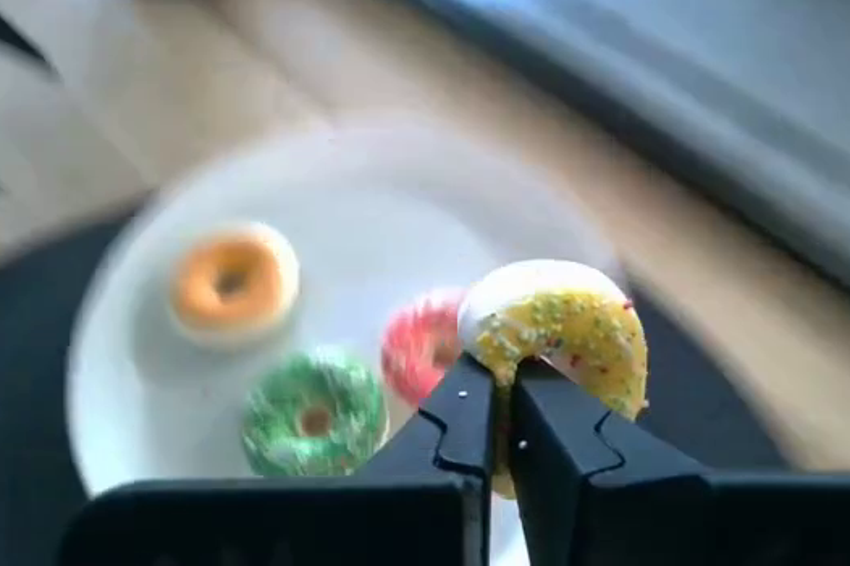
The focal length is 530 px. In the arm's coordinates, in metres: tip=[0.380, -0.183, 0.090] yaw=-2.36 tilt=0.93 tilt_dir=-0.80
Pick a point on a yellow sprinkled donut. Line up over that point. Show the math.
Yellow sprinkled donut: pixel (576, 333)
Spot straight below the gripper: (501, 366)
Error right in the picture ~ 0.013 m
Error up in the picture ~ 0.001 m
Picture right, in the arm's axes = (cos(yaw), sin(yaw)) = (cos(-2.36), sin(-2.36)) = (-0.710, -0.704)
Picture up, in the arm's axes = (-sin(yaw), cos(yaw)) = (0.704, -0.710)
Move = error right * picture right + error up * picture up = 0.013 * (-0.710, -0.704) + 0.001 * (0.704, -0.710) = (-0.009, -0.010) m
Goal = tip + move = (0.380, -0.183) + (-0.009, -0.010) = (0.371, -0.193) m
Length of the move = sqrt((-0.009)**2 + (-0.010)**2) = 0.013 m
Already lined up (within 0.02 m)? 0.013 < 0.02, so yes
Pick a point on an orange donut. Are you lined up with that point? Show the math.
Orange donut: pixel (235, 283)
Spot straight below the gripper: (501, 366)
Error right in the picture ~ -0.094 m
Error up in the picture ~ 0.065 m
Picture right, in the arm's axes = (cos(yaw), sin(yaw)) = (cos(-2.36), sin(-2.36)) = (-0.710, -0.704)
Picture up, in the arm's axes = (-sin(yaw), cos(yaw)) = (0.704, -0.710)
Move = error right * picture right + error up * picture up = -0.094 * (-0.710, -0.704) + 0.065 * (0.704, -0.710) = (0.112, 0.020) m
Goal = tip + move = (0.380, -0.183) + (0.112, 0.020) = (0.492, -0.163) m
Length of the move = sqrt(0.112**2 + 0.020**2) = 0.114 m
Lined up (within 0.02 m)? 0.114 >= 0.02, so no
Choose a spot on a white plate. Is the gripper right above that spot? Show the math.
White plate: pixel (139, 308)
Spot straight below the gripper: (501, 366)
Error right in the picture ~ -0.130 m
Error up in the picture ~ 0.056 m
Picture right, in the arm's axes = (cos(yaw), sin(yaw)) = (cos(-2.36), sin(-2.36)) = (-0.710, -0.704)
Picture up, in the arm's axes = (-sin(yaw), cos(yaw)) = (0.704, -0.710)
Move = error right * picture right + error up * picture up = -0.130 * (-0.710, -0.704) + 0.056 * (0.704, -0.710) = (0.132, 0.052) m
Goal = tip + move = (0.380, -0.183) + (0.132, 0.052) = (0.512, -0.131) m
Length of the move = sqrt(0.132**2 + 0.052**2) = 0.142 m
Lined up (within 0.02 m)? 0.142 >= 0.02, so no
